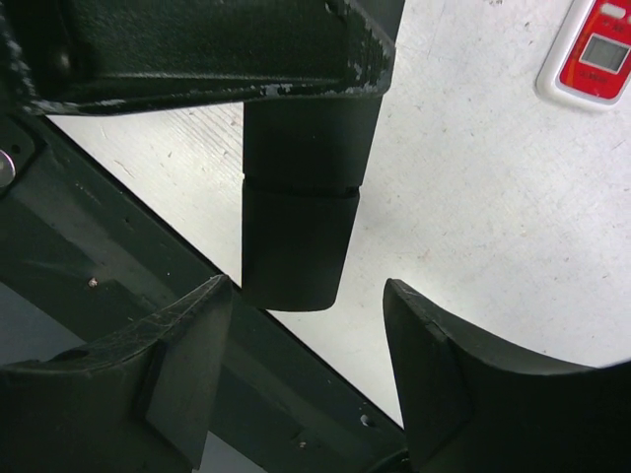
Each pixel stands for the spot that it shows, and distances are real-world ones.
Give me the direct distance from pixel (594,125) to pixel (557,196). Tell me briefly.
Straight line: 5.3 cm.
For this image, determine the depth of pixel (90,86). Tell me briefly.
Approximately 8.4 cm.
Which is nearer to the camera, would you say: pixel (358,385) or pixel (274,134)? Tell me briefly.
Should be pixel (274,134).
How far into the scene is pixel (233,27), counting from the camera? Tell me briefly.
About 8.4 cm.
